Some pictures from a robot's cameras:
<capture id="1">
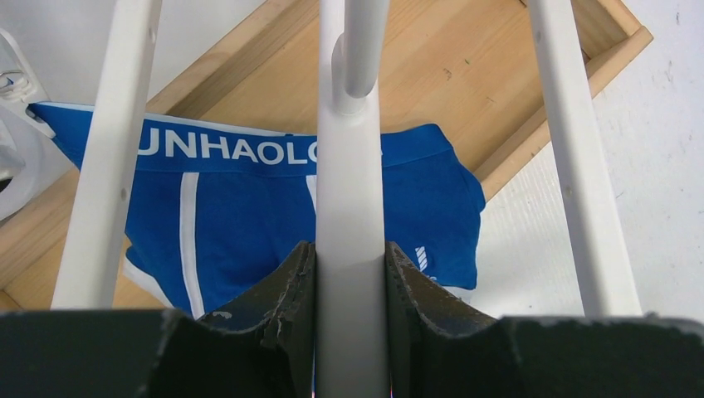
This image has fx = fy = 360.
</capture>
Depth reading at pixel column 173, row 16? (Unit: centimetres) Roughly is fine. Pixel column 173, row 16 sits about 32 cm away.
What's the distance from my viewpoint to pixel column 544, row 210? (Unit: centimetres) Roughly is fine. Estimated at 36 cm.
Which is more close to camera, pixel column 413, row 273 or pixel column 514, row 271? Pixel column 413, row 273 is nearer the lens.
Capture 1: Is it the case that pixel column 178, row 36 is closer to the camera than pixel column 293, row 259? No
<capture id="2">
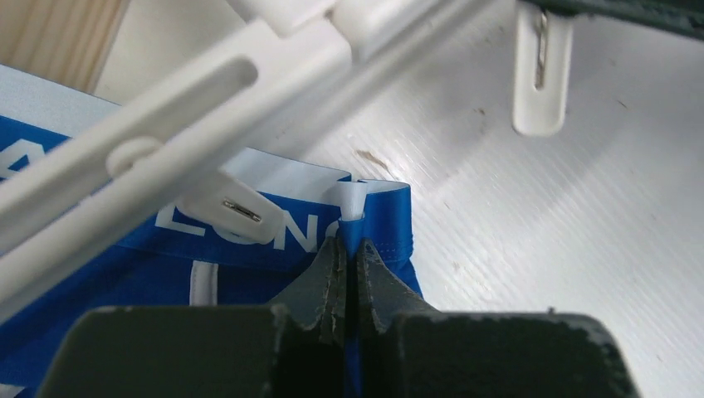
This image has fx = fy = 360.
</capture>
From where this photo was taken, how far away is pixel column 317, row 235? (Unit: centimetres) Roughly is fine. 15 cm, roughly.
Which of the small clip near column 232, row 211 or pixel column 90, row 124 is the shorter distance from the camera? The small clip near column 232, row 211, by the look of it.
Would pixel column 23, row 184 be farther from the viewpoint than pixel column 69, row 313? No
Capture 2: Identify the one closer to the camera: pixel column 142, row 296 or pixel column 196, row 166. Pretty sure it's pixel column 196, row 166.
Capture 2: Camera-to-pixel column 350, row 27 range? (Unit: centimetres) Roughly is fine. Maybe 8 cm.
